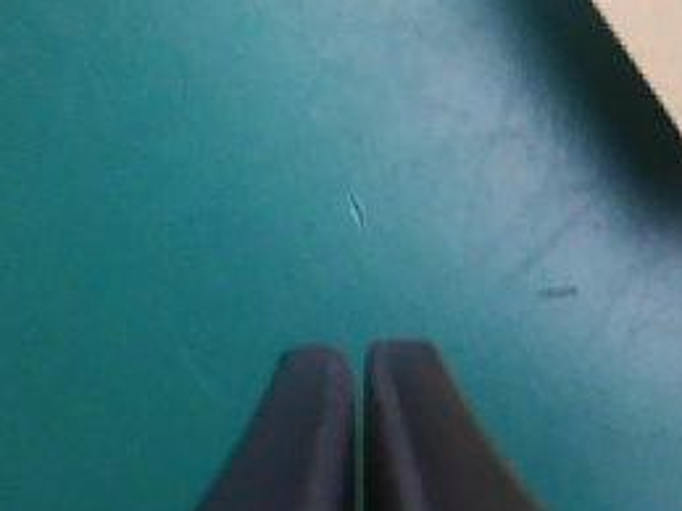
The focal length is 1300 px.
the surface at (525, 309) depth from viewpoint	12.1 in.
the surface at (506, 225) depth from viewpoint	12.2 in.
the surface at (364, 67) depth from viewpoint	12.5 in.
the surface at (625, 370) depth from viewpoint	12.0 in.
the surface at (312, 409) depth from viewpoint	4.1 in.
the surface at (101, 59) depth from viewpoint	12.9 in.
